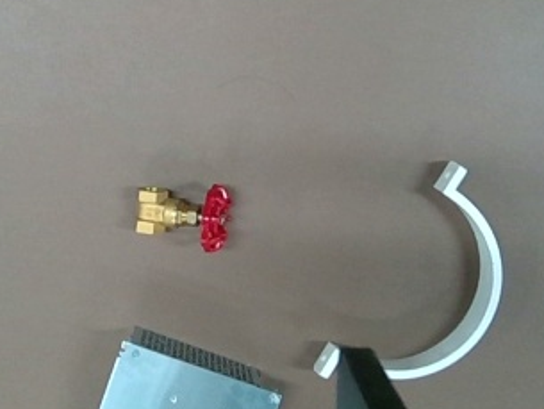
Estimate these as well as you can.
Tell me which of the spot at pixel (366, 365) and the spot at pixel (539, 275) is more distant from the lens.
the spot at pixel (539, 275)
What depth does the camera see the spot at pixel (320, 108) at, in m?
0.559 m
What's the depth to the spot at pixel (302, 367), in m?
0.595 m
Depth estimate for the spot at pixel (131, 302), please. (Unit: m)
0.571 m
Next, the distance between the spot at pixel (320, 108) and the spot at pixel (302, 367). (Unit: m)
0.213 m
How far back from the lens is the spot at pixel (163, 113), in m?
0.547 m
